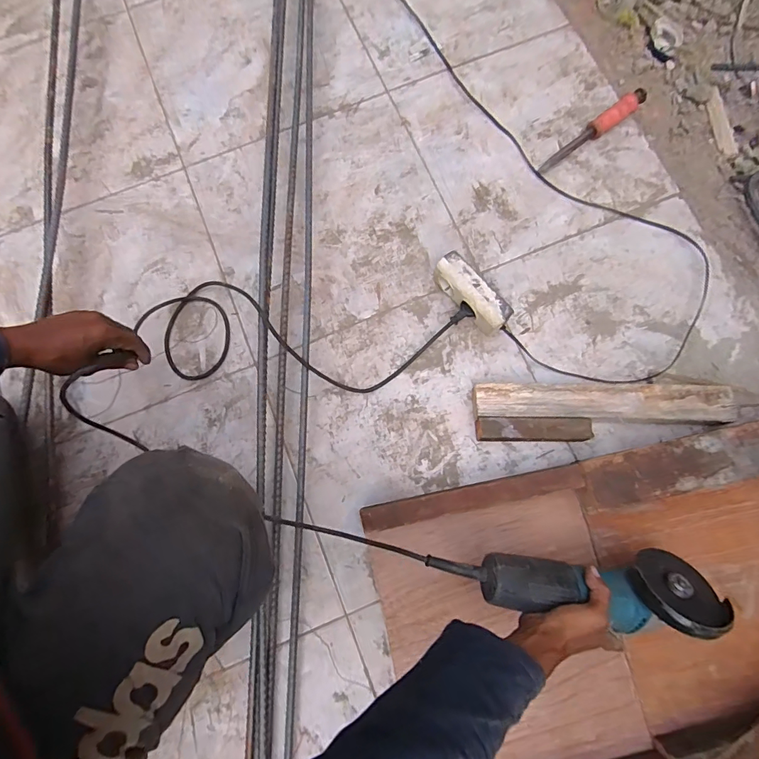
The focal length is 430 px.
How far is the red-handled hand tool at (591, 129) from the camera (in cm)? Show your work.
Edges: (538, 173), (646, 91)
True span parallel to the image plane ≈ 23.5 cm
Span in the image = √((646 - 538)² + (173 - 91)²) = 136 px
Depth = focal length · true span / span in the image = 430 · 23.5 / 136 = 74.3 cm
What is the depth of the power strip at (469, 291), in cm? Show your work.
Edges: (438, 261), (504, 325)
True span parallel to the image plane ≈ 14.4 cm
Span in the image = √((504 - 438)² + (325 - 261)²) = 92 px
Depth = focal length · true span / span in the image = 430 · 14.4 / 92 = 67.3 cm
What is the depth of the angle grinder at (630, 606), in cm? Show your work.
Edges: (425, 564), (710, 585)
True span parallel to the image plane ≈ 34.0 cm
Span in the image = √((710 - 425)² + (585 - 564)²) = 286 px
Depth = focal length · true span / span in the image = 430 · 34.0 / 286 = 51.1 cm
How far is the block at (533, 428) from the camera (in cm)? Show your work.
Edges: (475, 429), (593, 430)
True span parallel to the image plane ≈ 17.3 cm
Span in the image = √((593 - 475)² + (430 - 429)²) = 118 px
Depth = focal length · true span / span in the image = 430 · 17.3 / 118 = 63.0 cm
